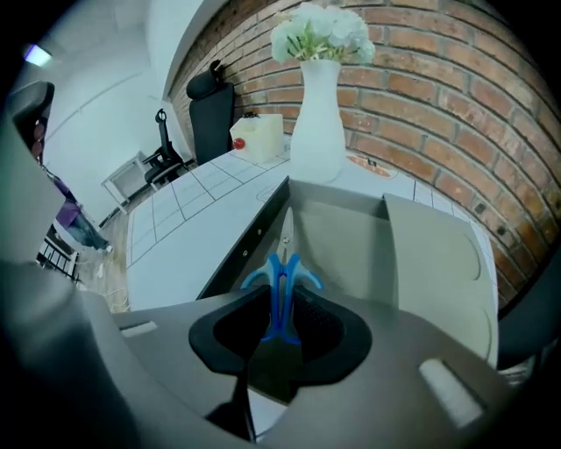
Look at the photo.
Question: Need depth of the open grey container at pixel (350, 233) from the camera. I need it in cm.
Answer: 16.8

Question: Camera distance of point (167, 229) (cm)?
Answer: 20.4

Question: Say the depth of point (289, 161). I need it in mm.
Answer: 320

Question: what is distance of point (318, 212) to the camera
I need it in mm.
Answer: 195

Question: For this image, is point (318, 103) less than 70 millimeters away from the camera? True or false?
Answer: false

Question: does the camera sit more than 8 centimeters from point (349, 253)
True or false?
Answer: true

